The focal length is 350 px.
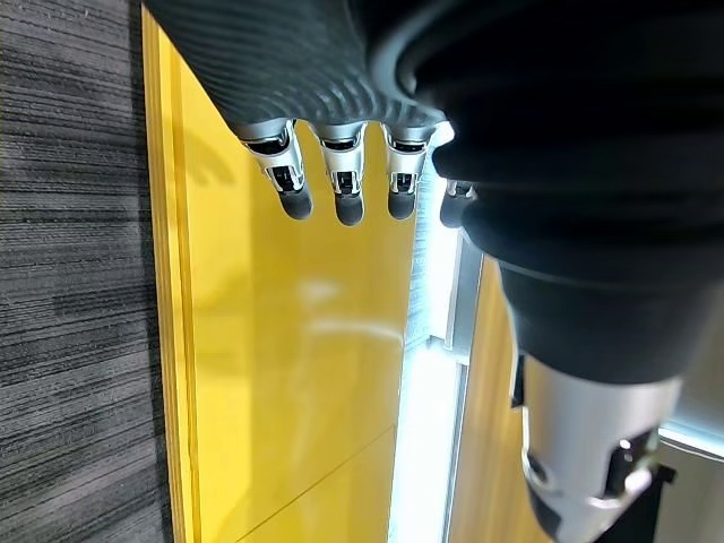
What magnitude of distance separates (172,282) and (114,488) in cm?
32.0

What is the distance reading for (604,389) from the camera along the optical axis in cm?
6.2

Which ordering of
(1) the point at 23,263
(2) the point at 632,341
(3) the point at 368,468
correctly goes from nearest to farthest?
(2) the point at 632,341 → (1) the point at 23,263 → (3) the point at 368,468

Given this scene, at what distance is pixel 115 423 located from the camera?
0.415 metres

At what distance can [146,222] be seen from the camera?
39.8 cm

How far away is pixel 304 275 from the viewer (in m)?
0.397

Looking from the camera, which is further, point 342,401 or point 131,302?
point 342,401

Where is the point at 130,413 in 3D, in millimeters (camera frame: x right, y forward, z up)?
(-287, 426, -146)

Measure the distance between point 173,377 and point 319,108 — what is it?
0.980 ft

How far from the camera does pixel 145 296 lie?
41.2 cm

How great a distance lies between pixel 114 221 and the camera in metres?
0.373

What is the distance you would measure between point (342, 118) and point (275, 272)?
11.35 inches

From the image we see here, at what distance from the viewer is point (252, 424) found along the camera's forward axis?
382 millimetres

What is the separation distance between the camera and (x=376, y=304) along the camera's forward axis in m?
0.523

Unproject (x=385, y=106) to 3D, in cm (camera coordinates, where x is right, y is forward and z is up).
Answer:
(0.4, 8.5, 4.5)

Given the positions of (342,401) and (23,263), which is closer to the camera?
(23,263)

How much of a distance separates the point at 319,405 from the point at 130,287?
0.263 metres

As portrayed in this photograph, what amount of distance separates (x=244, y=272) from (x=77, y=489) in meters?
0.324

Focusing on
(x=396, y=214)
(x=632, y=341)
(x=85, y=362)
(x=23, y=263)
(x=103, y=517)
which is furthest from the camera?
(x=103, y=517)

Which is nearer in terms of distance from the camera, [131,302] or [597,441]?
[597,441]

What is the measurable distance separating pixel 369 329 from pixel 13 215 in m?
0.398

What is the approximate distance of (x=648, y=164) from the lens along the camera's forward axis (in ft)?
0.148

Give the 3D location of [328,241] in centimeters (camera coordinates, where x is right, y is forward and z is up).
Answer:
(-4.9, 41.7, 5.9)
